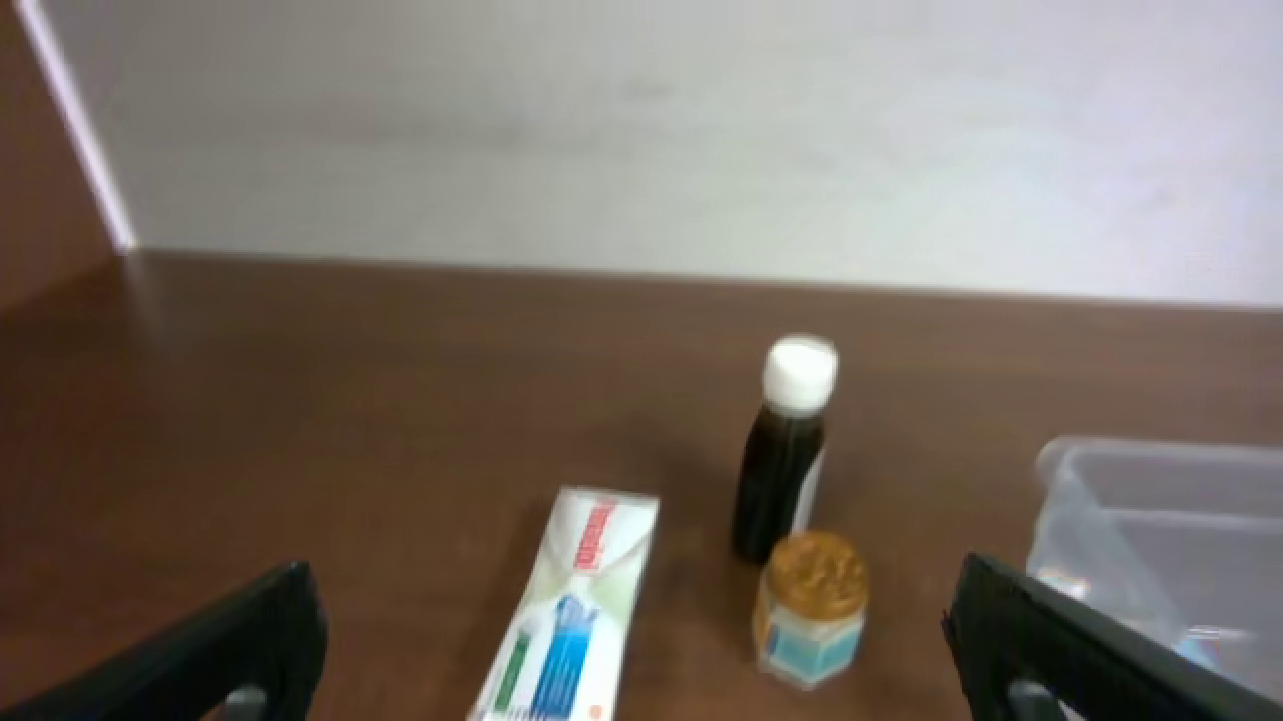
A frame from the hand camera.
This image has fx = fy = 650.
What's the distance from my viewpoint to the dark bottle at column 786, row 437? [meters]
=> It's roughly 0.294 m from the lens.
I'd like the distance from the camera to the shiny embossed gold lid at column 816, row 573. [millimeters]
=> Estimated at 264 mm.
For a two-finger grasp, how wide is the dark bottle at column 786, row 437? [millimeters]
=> Approximately 35 mm.
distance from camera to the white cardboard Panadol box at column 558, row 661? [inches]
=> Maybe 9.8 in.
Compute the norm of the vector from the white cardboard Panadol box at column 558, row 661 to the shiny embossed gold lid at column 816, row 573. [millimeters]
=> I'd say 108 mm.
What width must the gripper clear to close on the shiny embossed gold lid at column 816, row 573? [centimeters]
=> The shiny embossed gold lid at column 816, row 573: about 4.0 cm.
